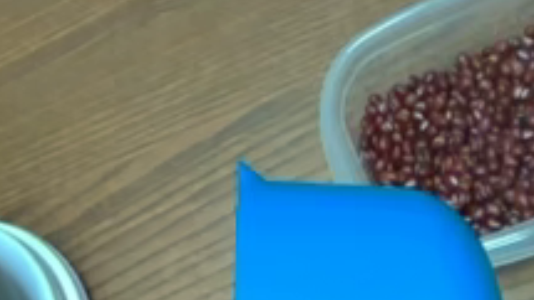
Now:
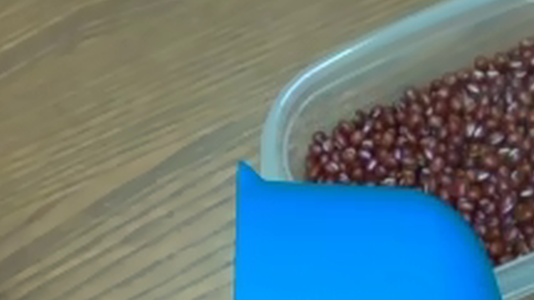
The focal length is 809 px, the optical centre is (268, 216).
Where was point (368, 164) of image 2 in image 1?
[421, 125]
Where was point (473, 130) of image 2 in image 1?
[520, 92]
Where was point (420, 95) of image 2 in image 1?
[472, 61]
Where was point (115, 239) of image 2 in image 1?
[184, 196]
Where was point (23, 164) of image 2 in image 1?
[102, 127]
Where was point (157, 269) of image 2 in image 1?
[222, 223]
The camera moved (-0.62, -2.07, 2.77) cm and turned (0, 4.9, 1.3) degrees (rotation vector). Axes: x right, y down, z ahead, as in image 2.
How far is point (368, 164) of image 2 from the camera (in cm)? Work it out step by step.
Match in image 1: (421, 125)
Lens distortion: small
With the camera's turn undone = (421, 125) rotated by (0, -4.9, -1.3) degrees = (348, 123)
Parallax in y = 123 - 164 = -41 px
Pixels from centre = 123 - 216 = -93 px
Depth = (focal length * move down - pixels from centre * move ahead) / parallax = (809 * (-2.07) - (-93) * 2.77) / (-41) = (-1674.63 - (-257.61)) / (-41) = -1417.02 / (-41) = 34.6 cm
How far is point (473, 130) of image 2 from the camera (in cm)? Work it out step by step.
Match in image 1: (520, 92)
Lens distortion: small
With the camera's turn undone = (520, 92) rotated by (0, -4.9, -1.3) degrees = (443, 90)
Parallax in y = 90 - 130 = -40 px
Pixels from centre = 90 - 216 = -126 px
Depth = (focal length * move down - pixels from centre * move ahead) / parallax = (809 * (-2.07) - (-126) * 2.77) / (-40) = (-1674.63 - (-349.02)) / (-40) = -1325.61 / (-40) = 33.1 cm
